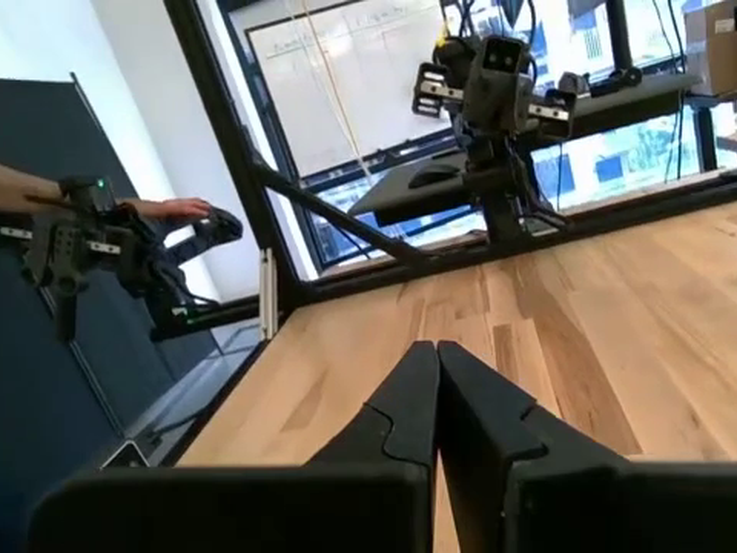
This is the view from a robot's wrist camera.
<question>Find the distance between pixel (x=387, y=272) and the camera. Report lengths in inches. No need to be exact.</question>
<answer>31</answer>
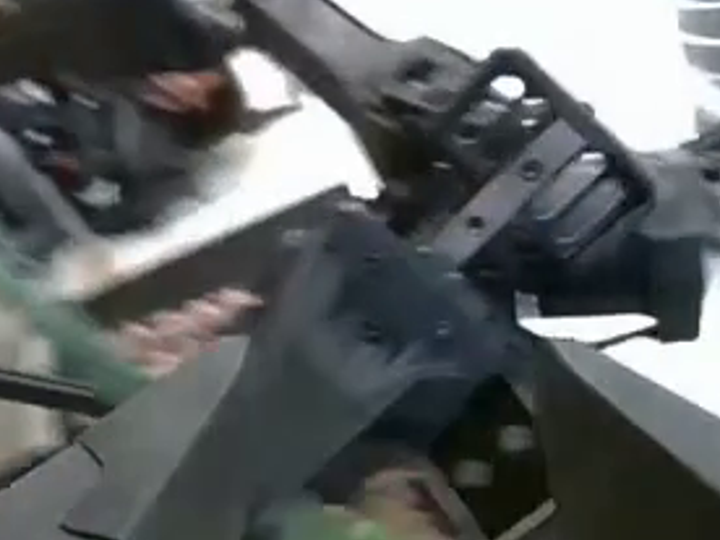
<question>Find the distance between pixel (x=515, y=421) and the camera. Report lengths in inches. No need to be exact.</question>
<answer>10</answer>
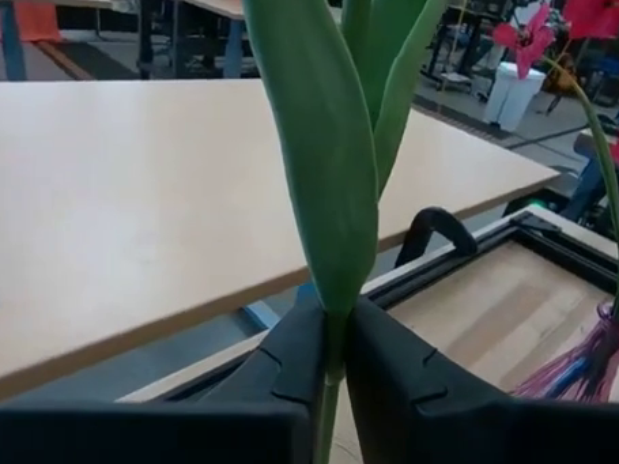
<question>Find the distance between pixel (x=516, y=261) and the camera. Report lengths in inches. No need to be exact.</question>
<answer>24</answer>
